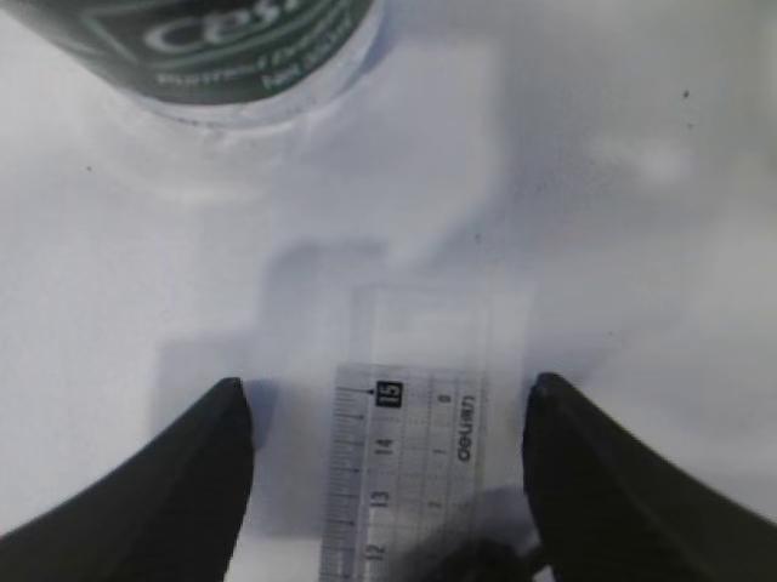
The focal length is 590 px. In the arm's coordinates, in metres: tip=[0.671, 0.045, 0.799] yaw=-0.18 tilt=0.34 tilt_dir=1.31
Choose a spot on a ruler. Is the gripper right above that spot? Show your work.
Ruler: at (407, 461)
Going straight down, the gripper lands at: (384, 384)
Error right in the image ≈ 0.005 m
Error up in the image ≈ -0.016 m
Image right, in the arm's axes = (cos(yaw), sin(yaw)) = (cos(-0.18), sin(-0.18)) = (0.984, -0.179)
Image up, in the arm's axes = (-sin(yaw), cos(yaw)) = (0.179, 0.984)
Move = error right × image right + error up × image up = 0.005 × (0.984, -0.179) + (-0.016) × (0.179, 0.984) = (0.002, -0.017) m
Goal = tip + move = (0.671, 0.045) + (0.002, -0.017) = (0.673, 0.028) m
Distance to move = √(0.002² + (-0.017)²) = 0.017 m
Lined up (within 0.02 m)? 0.017 < 0.02, so yes
